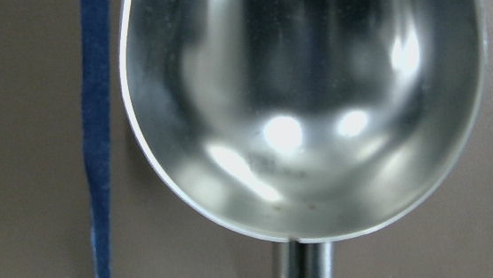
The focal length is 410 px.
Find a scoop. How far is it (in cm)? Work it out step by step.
Pixel: (303, 39)
Edge pixels: (128, 115), (474, 115)
Span in the image = 474 − 128 = 346 px
True span ≈ 11.1 cm
Depth = focal length × true span / span in the image = 410 × 11.1 / 346 = 13.2 cm
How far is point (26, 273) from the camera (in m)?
0.158
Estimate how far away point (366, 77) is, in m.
0.132
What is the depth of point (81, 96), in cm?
14.8
